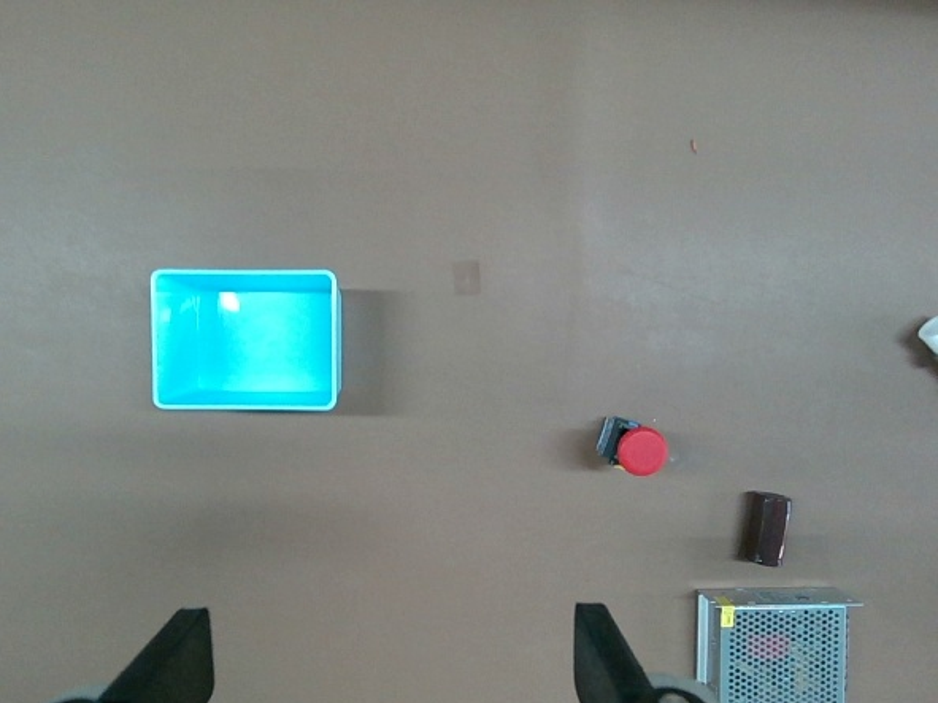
How far would the fingers have to move in a straight line to touch the red cap, in millimetres? Tell me briefly. -> roughly 353 millimetres
